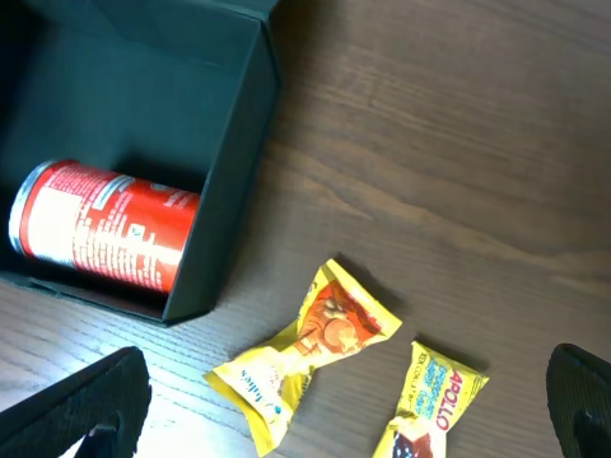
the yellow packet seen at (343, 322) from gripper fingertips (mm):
170
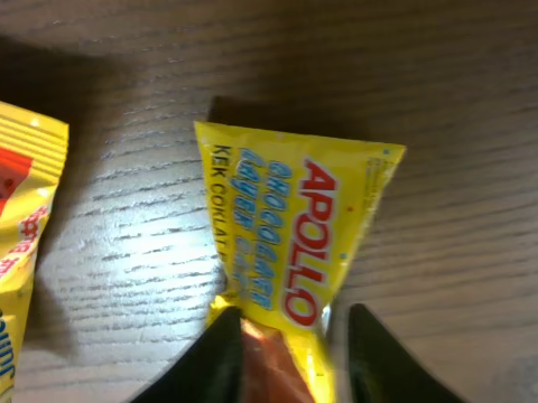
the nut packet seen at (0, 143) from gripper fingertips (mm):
81
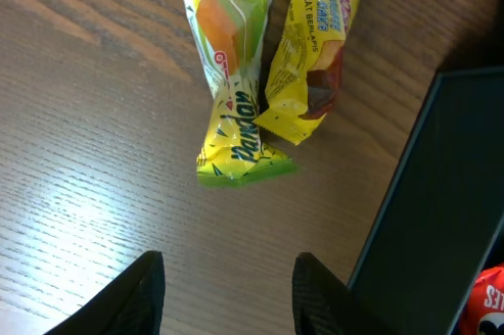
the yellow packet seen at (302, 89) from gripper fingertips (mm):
118
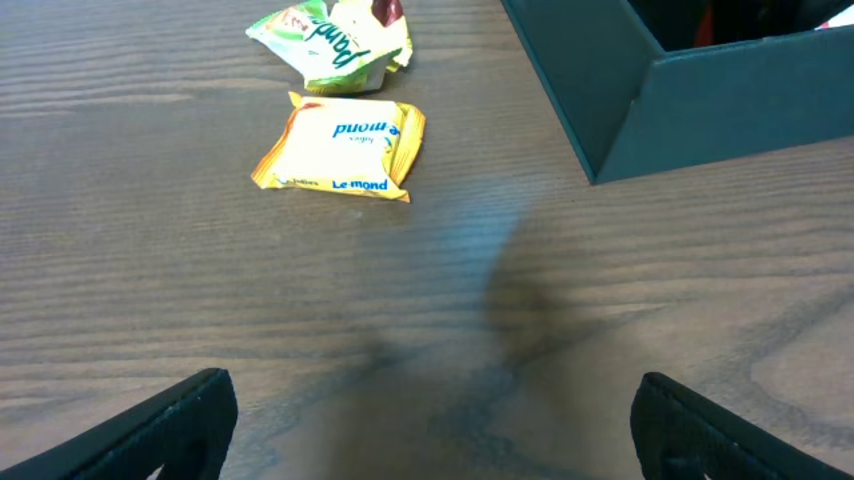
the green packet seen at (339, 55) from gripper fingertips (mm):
202
